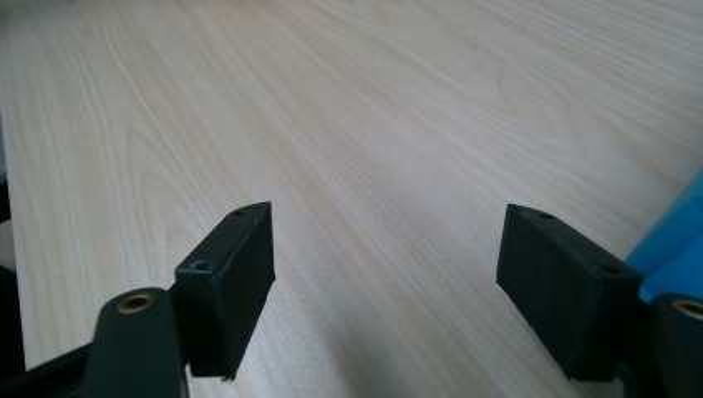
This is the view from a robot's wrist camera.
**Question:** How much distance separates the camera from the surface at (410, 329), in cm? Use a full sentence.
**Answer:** The surface at (410, 329) lies at roughly 12.6cm from the camera.

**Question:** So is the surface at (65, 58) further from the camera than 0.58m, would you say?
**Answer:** no

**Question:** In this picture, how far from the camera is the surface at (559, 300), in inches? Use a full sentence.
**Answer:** The surface at (559, 300) has a depth from the camera of 2.9in.

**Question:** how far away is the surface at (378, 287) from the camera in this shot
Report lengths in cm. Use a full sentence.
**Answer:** The depth of the surface at (378, 287) is 13.6cm.

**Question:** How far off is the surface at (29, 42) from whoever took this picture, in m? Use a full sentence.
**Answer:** Along the camera's viewing axis, the surface at (29, 42) is 0.286m out.

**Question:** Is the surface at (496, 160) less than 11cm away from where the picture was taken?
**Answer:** no

